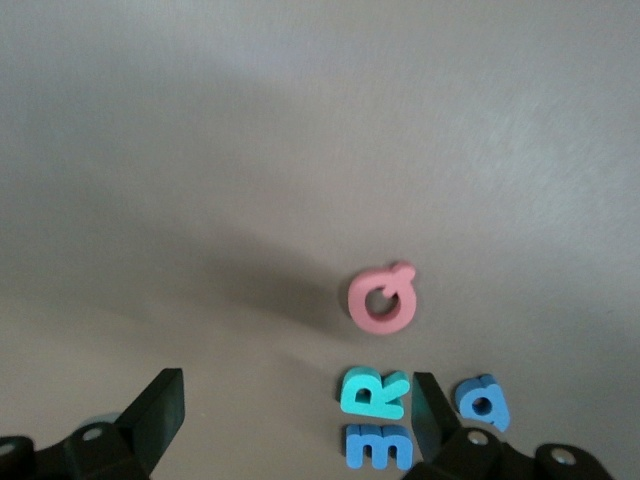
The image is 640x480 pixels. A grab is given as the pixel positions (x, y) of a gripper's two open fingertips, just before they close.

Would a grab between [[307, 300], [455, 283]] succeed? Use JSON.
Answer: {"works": true}

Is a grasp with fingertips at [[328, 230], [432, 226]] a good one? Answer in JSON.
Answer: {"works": false, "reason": "misses"}

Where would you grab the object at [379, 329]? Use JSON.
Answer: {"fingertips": [[326, 306], [438, 283]]}

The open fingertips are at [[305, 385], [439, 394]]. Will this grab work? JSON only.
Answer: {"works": true}

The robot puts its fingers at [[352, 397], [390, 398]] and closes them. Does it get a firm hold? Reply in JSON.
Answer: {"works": false, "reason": "too_narrow"}

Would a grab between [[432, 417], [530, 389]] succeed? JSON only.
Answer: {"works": true}

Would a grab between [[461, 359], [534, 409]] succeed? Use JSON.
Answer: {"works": false, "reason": "slips"}

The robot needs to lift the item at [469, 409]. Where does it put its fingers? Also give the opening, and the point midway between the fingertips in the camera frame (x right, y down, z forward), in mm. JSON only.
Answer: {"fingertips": [[441, 417], [522, 384]], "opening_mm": 45, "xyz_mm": [84, 84, 205]}

